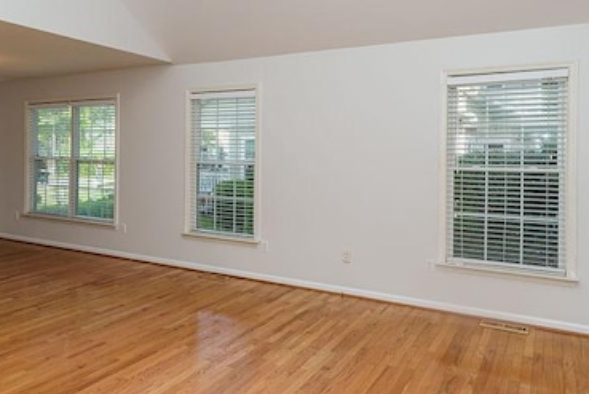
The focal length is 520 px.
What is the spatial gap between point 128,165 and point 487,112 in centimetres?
419

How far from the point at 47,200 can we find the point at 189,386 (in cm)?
518

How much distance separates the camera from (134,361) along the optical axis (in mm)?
3419

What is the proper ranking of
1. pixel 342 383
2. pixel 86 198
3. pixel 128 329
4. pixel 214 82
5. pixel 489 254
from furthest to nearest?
pixel 86 198 → pixel 214 82 → pixel 489 254 → pixel 128 329 → pixel 342 383

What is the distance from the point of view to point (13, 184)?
7396mm

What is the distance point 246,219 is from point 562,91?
3.21 m

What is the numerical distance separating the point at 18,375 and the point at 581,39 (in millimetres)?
4717

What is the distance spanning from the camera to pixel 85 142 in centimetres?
680

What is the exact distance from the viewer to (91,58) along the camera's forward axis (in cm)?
552

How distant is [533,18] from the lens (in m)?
4.28

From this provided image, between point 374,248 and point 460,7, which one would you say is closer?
point 460,7

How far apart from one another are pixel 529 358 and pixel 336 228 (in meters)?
1.96

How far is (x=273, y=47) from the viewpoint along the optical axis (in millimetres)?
5244

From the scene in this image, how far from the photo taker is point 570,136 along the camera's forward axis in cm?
433

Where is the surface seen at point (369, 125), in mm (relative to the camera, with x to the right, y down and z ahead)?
(693, -694, 5004)

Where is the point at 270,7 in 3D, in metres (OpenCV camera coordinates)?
(-0.23, -1.75, 4.63)

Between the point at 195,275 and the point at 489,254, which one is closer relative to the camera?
the point at 489,254

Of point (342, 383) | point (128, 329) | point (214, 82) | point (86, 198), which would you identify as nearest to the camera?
point (342, 383)

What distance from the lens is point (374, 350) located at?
3863 millimetres

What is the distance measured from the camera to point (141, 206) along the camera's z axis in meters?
6.35

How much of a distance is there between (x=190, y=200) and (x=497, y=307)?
333 centimetres

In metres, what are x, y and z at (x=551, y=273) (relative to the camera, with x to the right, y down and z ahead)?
(2.03, 0.59, 4.52)

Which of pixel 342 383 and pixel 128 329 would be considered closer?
pixel 342 383
